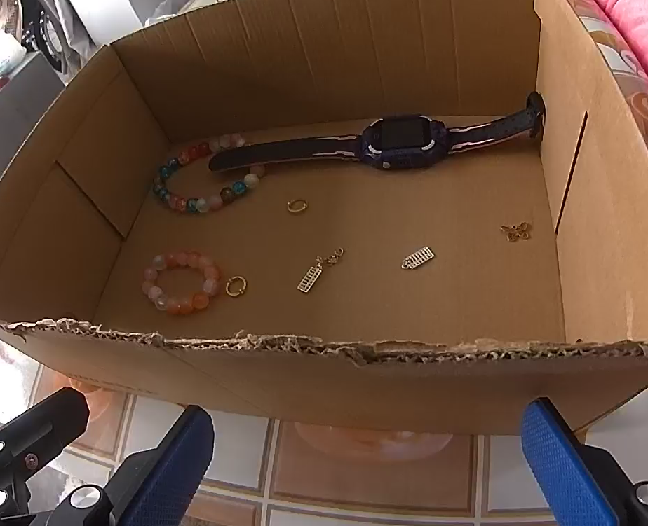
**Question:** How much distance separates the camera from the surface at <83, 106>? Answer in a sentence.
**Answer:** Looking through the camera, the surface at <83, 106> is about 25.2 cm away.

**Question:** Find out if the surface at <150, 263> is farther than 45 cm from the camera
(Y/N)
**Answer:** N

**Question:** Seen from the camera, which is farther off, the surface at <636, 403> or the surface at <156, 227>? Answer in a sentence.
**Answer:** Of the surface at <636, 403> and the surface at <156, 227>, the more distant from the viewpoint is the surface at <156, 227>.

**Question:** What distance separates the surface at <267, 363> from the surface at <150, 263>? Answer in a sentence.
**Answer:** The segment joining the surface at <267, 363> and the surface at <150, 263> has a length of 20.2 cm.

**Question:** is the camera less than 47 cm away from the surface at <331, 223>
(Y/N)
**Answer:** Y

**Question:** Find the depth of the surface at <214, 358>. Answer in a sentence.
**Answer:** From the viewpoint of this photo, the surface at <214, 358> is 11.2 cm away.

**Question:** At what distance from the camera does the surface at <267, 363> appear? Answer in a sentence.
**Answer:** The estimated depth of the surface at <267, 363> from the camera is 10.6 cm.

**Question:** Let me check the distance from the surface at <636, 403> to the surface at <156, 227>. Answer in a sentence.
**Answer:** In the real scene, the surface at <636, 403> and the surface at <156, 227> are separated by 31.3 cm, point to point.

